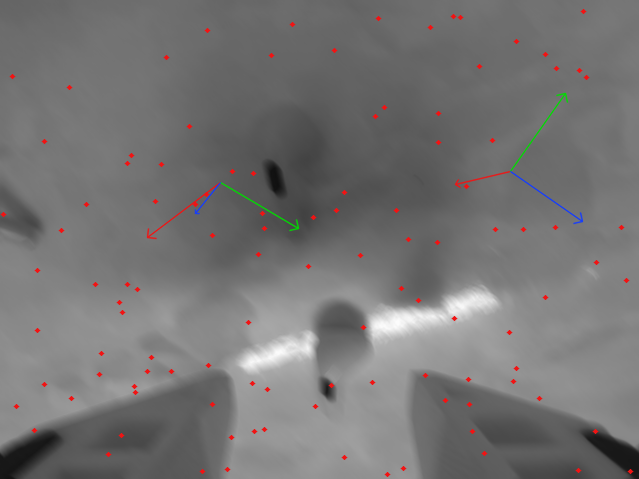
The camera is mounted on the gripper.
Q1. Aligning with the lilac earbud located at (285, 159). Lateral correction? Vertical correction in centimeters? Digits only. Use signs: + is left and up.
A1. 0.9, 5.0

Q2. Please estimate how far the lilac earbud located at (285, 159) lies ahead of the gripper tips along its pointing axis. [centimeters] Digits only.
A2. 2.2

